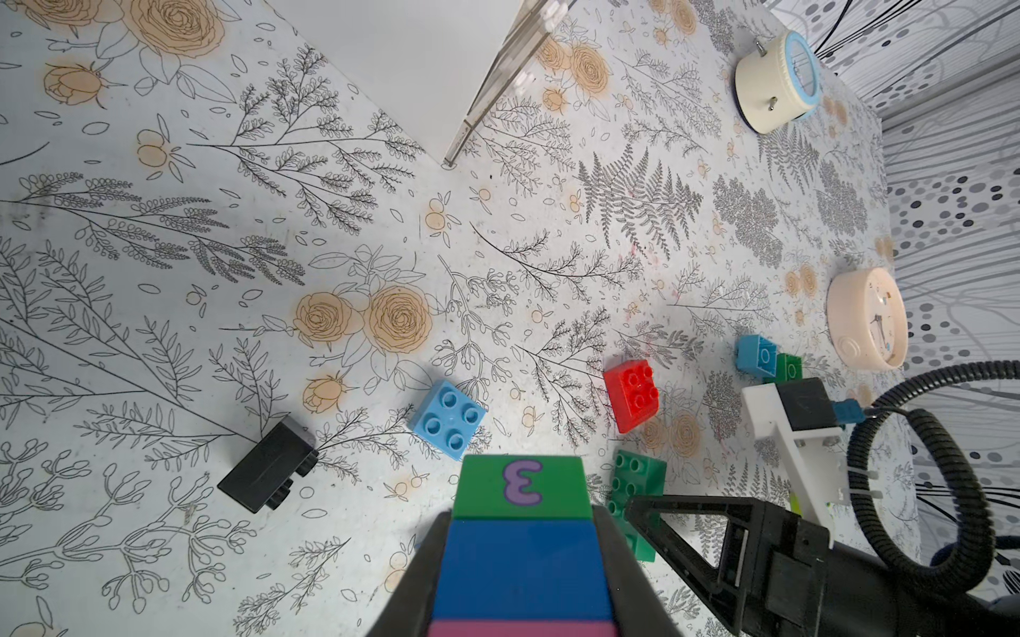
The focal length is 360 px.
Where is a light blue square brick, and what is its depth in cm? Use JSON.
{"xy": [448, 416], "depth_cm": 20.6}
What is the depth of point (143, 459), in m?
0.162
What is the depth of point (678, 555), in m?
0.221
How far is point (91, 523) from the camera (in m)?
0.152
